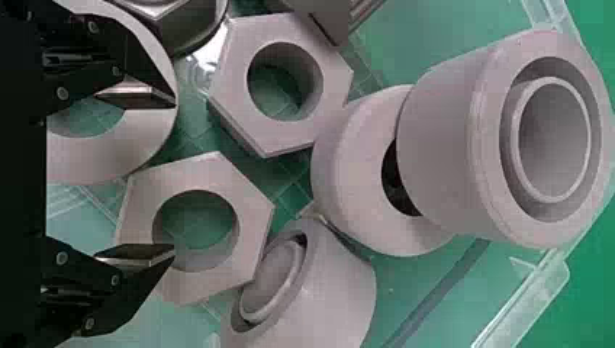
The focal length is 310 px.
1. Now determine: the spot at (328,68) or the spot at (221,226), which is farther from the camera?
spot at (221,226)
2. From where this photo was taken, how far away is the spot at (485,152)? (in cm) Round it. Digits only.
12
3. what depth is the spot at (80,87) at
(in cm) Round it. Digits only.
10
